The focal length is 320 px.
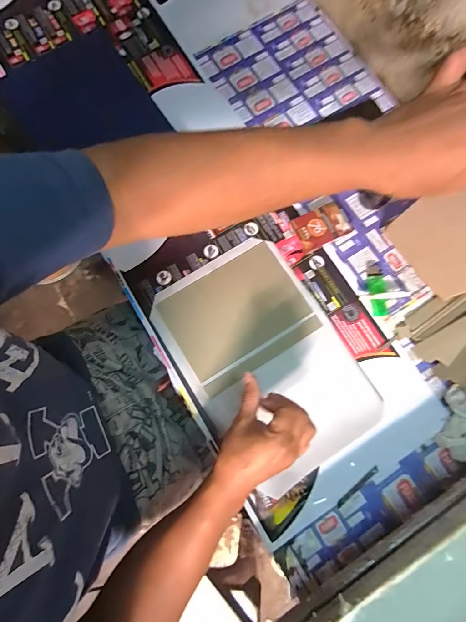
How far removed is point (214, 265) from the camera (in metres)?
0.523

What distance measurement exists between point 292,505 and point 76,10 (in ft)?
3.244

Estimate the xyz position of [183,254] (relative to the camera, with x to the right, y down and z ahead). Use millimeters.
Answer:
(-84, -94, 530)

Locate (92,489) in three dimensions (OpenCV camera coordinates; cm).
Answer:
(-16.1, 20.5, 36.2)

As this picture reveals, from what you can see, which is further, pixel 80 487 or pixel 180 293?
pixel 180 293

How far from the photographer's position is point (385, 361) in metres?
0.494

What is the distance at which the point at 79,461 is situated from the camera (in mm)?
367

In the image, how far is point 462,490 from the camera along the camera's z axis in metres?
0.390

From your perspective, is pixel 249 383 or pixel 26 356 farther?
pixel 249 383

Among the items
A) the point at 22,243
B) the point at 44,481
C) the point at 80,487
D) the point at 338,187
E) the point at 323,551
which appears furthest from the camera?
the point at 323,551

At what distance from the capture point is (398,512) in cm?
44.9

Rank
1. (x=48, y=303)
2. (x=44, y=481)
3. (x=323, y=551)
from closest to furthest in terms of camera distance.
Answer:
(x=44, y=481) < (x=323, y=551) < (x=48, y=303)

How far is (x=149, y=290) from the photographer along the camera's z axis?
52.0cm

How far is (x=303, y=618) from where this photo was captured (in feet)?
1.170

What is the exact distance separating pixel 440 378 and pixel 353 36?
0.719 m

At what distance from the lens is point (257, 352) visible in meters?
0.495

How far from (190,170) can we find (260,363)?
31.6 centimetres

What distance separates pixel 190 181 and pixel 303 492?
43.8cm

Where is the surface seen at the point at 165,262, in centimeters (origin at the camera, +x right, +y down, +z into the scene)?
(-11.2, -8.1, 52.6)

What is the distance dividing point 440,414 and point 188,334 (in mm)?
403

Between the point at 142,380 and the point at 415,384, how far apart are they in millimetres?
432

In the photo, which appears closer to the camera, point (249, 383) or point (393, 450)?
point (249, 383)

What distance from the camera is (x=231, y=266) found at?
20.46 inches
